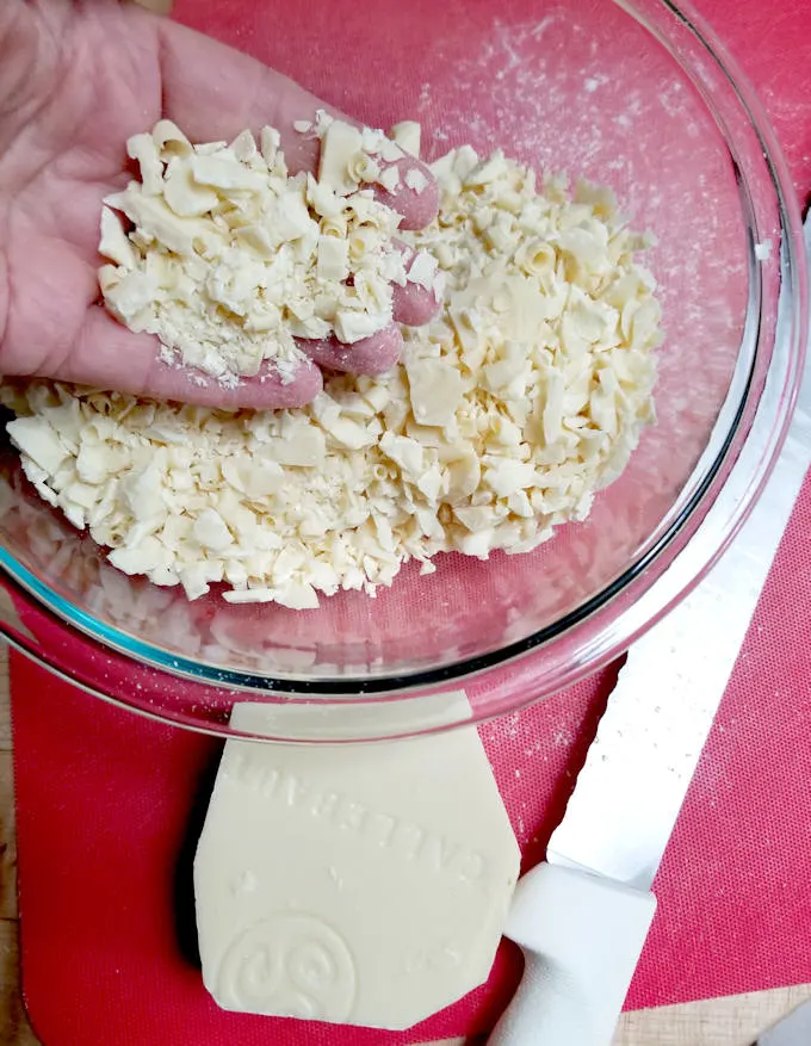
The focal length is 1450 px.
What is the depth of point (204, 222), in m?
0.433
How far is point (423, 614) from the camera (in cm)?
49.0
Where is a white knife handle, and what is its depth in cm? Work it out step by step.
Pixel: (573, 955)
Opposite edges: (549, 1044), (594, 877)
Size in the image = √((594 − 549)² + (1044 − 877)²) = 173 px
Actual size ≈ 5.8 cm
Depth = focal length × actual size ÷ size in the image = 1450 × 5.8 ÷ 173 = 48.6 cm
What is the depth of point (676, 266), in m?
0.483
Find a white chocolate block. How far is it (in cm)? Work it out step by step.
Pixel: (352, 876)
Opposite edges: (197, 907), (514, 845)
Size in the image = √((514 − 197)² + (907 − 845)²) = 323 px
Actual size ≈ 10.8 cm
Depth = focal length × actual size ÷ size in the image = 1450 × 10.8 ÷ 323 = 48.5 cm
